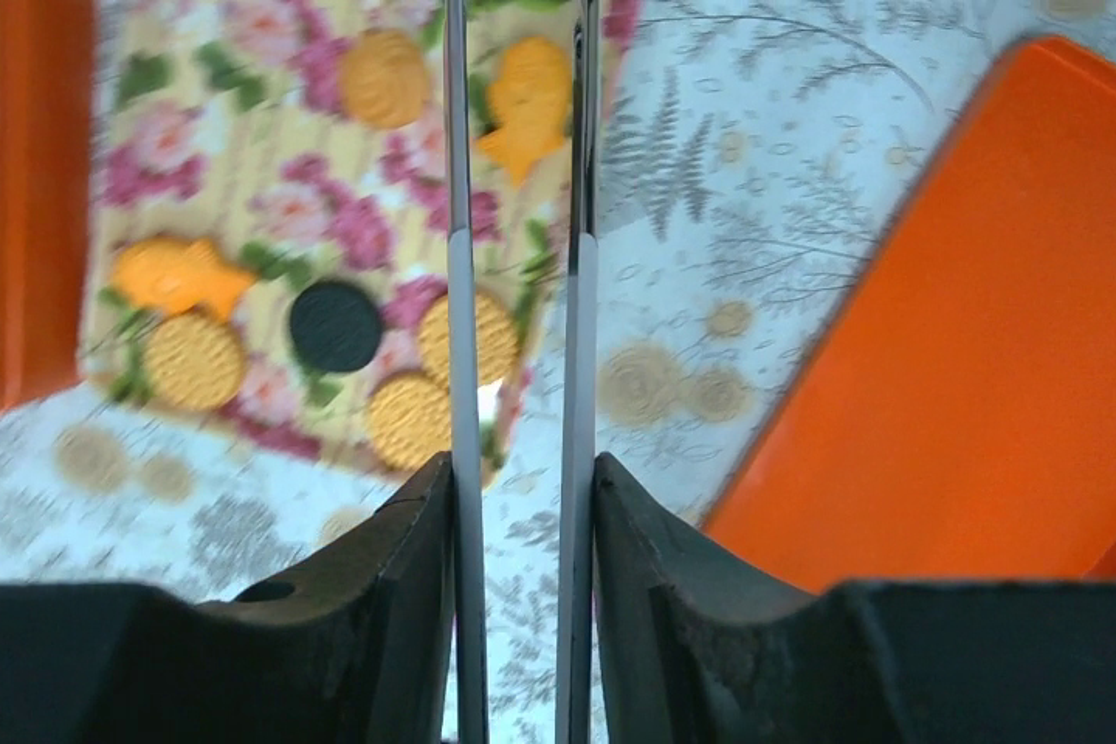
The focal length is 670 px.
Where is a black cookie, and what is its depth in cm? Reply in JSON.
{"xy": [337, 326], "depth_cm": 31.7}
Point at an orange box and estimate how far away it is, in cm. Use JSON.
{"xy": [967, 450], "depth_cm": 34.2}
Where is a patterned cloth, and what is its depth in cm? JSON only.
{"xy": [789, 99], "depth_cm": 30.6}
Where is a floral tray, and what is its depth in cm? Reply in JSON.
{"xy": [241, 163], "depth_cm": 31.1}
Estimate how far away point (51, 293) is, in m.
0.29
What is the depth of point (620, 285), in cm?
32.7
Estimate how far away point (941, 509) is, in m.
0.35
